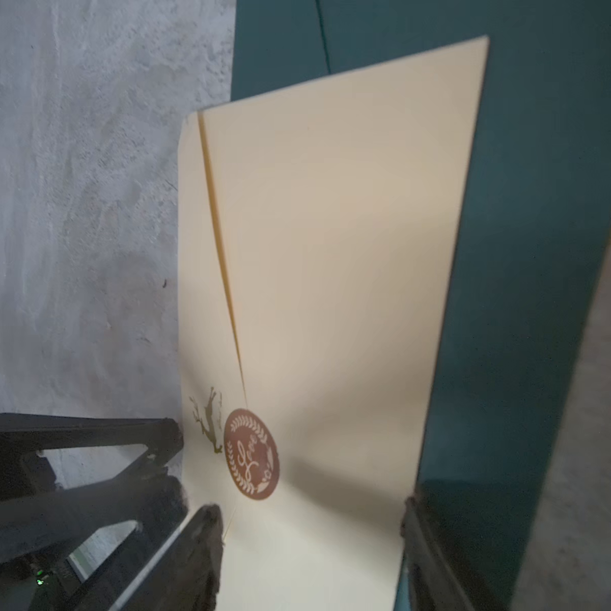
Centering the tool tip on the cream envelope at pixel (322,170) calls for a sideways translation of 3 millimetres to the right.
The camera is separated from the cream envelope by 103 millimetres.
